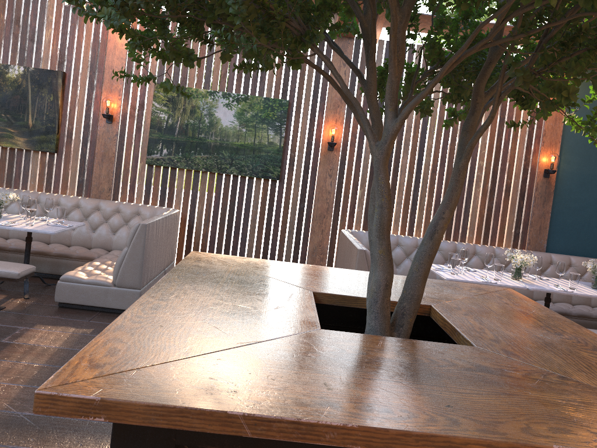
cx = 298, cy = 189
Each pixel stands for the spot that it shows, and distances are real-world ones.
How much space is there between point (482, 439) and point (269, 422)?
444mm

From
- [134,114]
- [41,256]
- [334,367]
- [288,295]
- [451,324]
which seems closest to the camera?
[334,367]

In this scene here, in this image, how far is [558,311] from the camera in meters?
5.79

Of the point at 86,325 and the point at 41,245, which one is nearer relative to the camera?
the point at 86,325

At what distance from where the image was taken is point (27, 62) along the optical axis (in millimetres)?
6287

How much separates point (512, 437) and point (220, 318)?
36.0 inches

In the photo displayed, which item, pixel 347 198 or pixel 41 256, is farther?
pixel 347 198

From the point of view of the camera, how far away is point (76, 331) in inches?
163

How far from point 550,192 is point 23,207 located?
6.09m

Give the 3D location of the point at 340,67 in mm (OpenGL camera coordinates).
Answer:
(516, 1500, -6384)

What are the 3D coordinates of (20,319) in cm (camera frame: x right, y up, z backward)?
(-229, -108, -425)

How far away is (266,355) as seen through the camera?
1.39 m

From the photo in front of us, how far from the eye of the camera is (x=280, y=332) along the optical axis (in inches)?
62.9

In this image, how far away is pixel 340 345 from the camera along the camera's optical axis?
5.09ft

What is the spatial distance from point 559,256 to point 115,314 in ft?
17.0

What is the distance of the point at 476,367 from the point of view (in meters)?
1.50

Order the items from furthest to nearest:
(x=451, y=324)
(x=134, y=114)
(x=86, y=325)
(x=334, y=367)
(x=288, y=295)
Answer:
1. (x=134, y=114)
2. (x=86, y=325)
3. (x=288, y=295)
4. (x=451, y=324)
5. (x=334, y=367)

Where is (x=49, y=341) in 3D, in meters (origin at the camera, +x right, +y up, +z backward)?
(-1.87, -1.14, -3.88)

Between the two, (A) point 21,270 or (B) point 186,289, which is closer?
(B) point 186,289

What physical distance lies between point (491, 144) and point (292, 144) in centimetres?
249

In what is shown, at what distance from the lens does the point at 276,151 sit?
6344mm

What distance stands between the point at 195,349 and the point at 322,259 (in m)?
5.15

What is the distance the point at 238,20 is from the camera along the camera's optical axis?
169 cm
